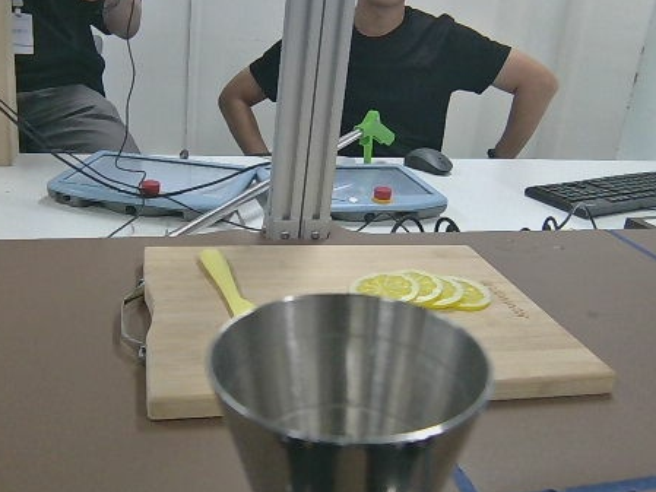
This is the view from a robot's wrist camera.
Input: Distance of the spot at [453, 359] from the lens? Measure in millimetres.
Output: 134 mm
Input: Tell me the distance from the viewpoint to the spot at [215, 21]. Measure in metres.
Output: 2.433 m
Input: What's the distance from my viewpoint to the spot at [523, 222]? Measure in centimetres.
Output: 118.0 cm
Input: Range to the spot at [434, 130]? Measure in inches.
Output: 69.0 in
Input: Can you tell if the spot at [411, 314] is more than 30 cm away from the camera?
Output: nope
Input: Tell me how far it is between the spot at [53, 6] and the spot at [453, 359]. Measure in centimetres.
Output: 156.4 cm
